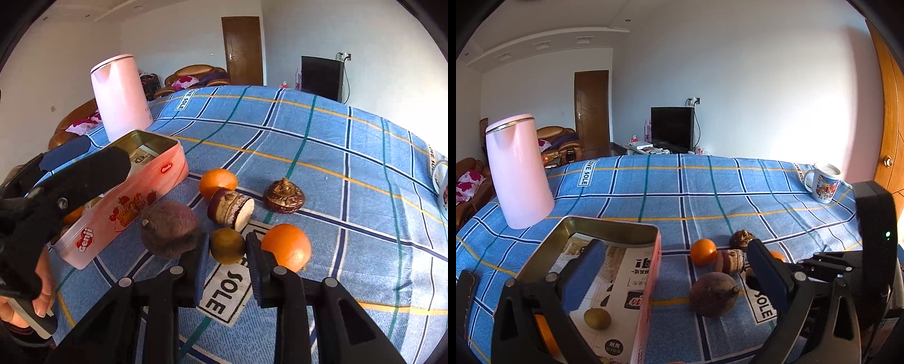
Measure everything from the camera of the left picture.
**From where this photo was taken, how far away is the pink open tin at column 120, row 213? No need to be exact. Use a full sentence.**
The depth of the pink open tin at column 120, row 213 is 16cm.

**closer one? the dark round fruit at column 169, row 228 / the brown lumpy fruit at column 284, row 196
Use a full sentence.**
Looking at the dark round fruit at column 169, row 228 and the brown lumpy fruit at column 284, row 196, the camera sits closer to the dark round fruit.

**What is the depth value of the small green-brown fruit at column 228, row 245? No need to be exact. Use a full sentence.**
The depth of the small green-brown fruit at column 228, row 245 is 11cm.

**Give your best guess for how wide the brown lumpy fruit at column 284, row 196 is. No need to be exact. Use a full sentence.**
The brown lumpy fruit at column 284, row 196 has a width of 4cm.

